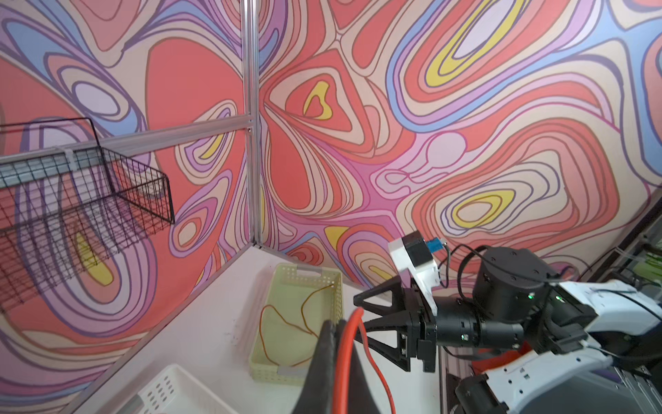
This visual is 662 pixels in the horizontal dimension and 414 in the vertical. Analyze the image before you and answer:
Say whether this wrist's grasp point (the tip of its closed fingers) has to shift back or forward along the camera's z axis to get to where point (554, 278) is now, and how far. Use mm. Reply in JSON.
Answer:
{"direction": "forward", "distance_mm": 155}

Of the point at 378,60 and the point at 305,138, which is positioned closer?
the point at 378,60

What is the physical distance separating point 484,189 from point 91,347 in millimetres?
968

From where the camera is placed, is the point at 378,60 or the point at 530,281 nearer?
the point at 530,281

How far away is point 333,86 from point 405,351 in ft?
1.913

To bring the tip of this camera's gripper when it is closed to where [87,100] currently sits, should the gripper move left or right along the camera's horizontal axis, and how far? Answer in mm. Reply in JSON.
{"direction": "left", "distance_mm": 421}

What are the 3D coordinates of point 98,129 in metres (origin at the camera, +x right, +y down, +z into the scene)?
(-0.427, -0.125, 0.420)

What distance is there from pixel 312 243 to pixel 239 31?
65.9cm

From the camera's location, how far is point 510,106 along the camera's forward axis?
509 millimetres

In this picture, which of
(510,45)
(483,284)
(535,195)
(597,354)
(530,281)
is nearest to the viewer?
(530,281)

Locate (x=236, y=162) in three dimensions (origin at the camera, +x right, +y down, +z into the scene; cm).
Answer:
(-31.9, -12.5, 76.4)

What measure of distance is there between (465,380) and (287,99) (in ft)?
2.559

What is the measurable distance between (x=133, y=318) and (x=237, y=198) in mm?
405

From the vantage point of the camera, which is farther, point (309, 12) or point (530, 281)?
point (309, 12)

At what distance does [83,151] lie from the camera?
37.2 cm

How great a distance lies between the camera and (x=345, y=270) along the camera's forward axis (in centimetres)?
87.8

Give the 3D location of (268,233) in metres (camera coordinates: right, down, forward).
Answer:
(-0.264, 0.117, 0.948)

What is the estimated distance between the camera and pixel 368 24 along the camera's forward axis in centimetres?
54.2

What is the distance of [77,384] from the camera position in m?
0.484

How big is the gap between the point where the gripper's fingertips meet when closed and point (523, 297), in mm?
255

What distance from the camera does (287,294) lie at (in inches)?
29.06

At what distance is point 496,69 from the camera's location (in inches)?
19.33

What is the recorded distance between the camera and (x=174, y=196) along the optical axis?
0.593 m

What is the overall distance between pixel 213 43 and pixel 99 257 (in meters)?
0.518

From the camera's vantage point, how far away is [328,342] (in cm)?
7.8

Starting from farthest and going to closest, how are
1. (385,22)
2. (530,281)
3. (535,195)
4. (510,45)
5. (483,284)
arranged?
1. (535,195)
2. (385,22)
3. (510,45)
4. (483,284)
5. (530,281)

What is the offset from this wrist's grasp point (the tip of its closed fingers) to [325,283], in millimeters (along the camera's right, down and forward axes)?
(-24, 198, 671)
